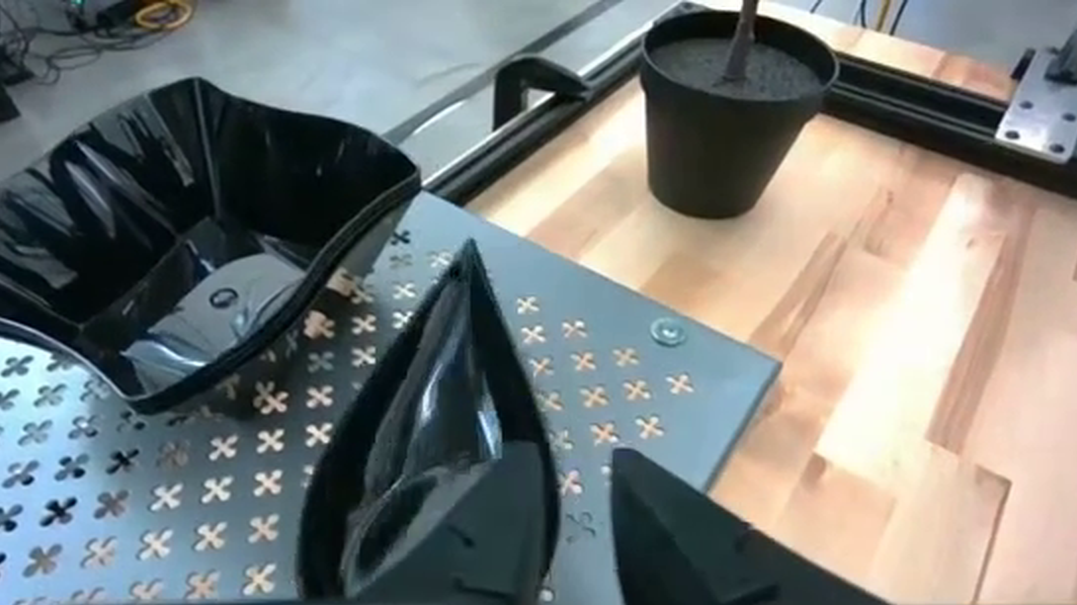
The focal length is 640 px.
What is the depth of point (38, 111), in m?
1.898
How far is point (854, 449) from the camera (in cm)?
33.9
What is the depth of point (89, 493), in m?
0.141
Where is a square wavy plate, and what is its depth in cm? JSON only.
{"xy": [184, 220], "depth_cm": 18.4}
